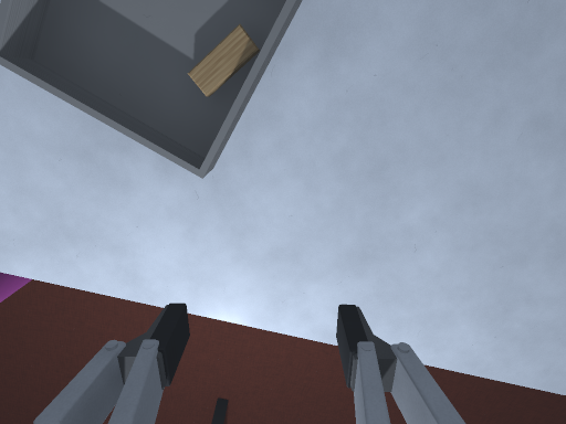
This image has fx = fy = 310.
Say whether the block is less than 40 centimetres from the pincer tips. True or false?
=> true
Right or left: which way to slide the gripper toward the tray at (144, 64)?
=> left
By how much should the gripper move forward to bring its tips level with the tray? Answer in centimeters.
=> 11.4
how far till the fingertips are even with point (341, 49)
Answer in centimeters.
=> 11.4
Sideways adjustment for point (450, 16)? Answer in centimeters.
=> right by 12.2
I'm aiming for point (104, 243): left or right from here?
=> left
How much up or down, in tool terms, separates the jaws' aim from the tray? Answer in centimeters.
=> up by 12.8
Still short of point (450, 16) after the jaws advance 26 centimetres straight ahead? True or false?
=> false
